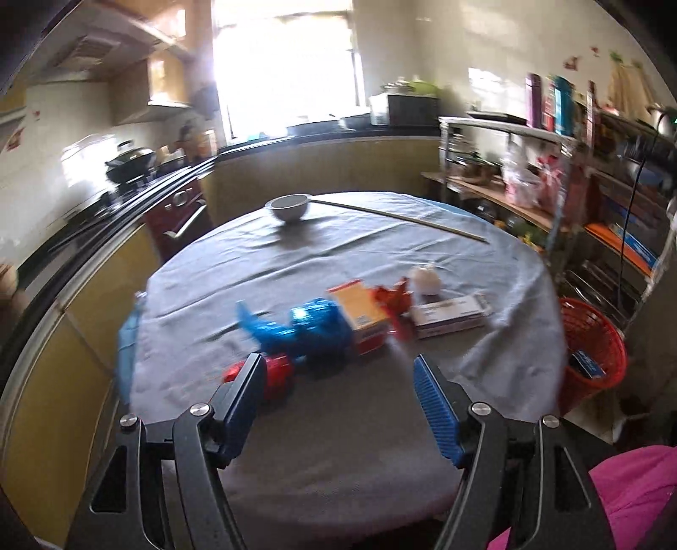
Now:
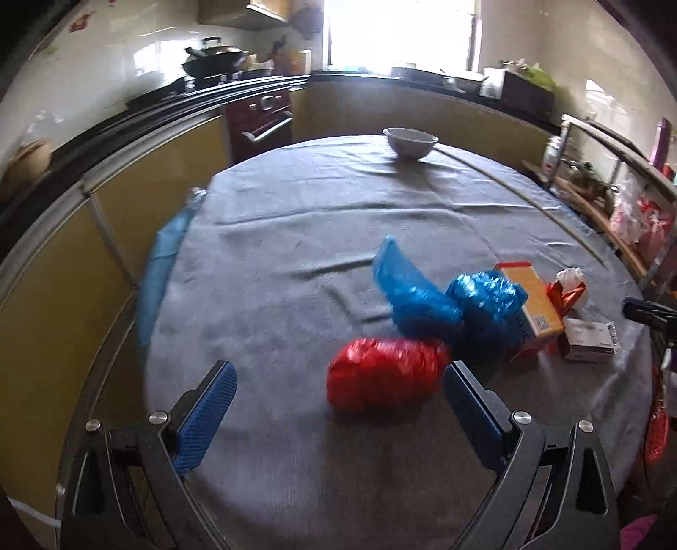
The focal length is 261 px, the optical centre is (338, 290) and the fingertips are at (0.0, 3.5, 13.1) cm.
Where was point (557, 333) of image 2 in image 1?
[382, 322]
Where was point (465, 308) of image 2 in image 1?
[298, 329]
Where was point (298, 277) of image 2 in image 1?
[209, 339]
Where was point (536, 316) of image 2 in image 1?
[358, 316]
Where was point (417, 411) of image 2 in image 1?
[285, 401]
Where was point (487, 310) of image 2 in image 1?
[306, 326]
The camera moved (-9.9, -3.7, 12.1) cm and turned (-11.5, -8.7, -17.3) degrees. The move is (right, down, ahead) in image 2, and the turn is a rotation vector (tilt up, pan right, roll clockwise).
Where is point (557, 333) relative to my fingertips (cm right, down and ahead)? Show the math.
Match in image 1: (382, 322)
Lens distortion: too large to triangulate
Estimated depth ≈ 16.0 cm
Right of the camera ≈ 18.7 cm
Down from the camera ≈ 3.6 cm
Offset = (right, down, depth) − fingertips = (18.7, 3.6, 16.0) − (0.0, 3.5, 13.1) = (18.7, 0.1, 2.9) cm
Between the fingers? no
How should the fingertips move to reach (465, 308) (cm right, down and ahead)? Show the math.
Match in image 1: (298, 329)
Lens distortion: too large to triangulate
Estimated depth ≈ 17.3 cm
Right of the camera ≈ 9.3 cm
Down from the camera ≈ 1.3 cm
Offset = (right, down, depth) − fingertips = (9.3, 1.3, 17.3) − (0.0, 3.5, 13.1) = (9.3, -2.2, 4.2) cm
Between the fingers? no
